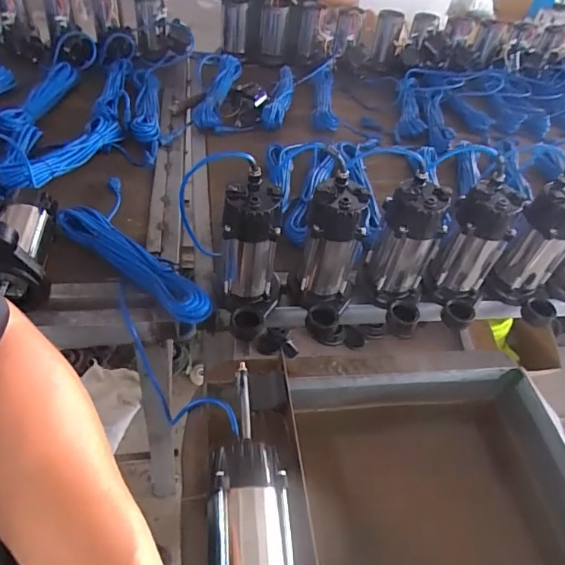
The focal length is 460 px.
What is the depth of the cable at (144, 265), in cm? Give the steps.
Endpoints: (64, 209), (207, 318)
Real span ≈ 32.7 cm
Apparent span = sqrt((207 - 64)^2 + (318 - 209)^2) = 180 px
Distance from the camera = focal length * real span / apparent span = 460 * 32.7 / 180 = 83.6 cm
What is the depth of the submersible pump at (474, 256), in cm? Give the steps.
Endpoints: (502, 163), (436, 301)
Real span ≈ 27.3 cm
Apparent span = sqrt((502 - 436)^2 + (301 - 163)^2) = 153 px
Distance from the camera = focal length * real span / apparent span = 460 * 27.3 / 153 = 82.1 cm
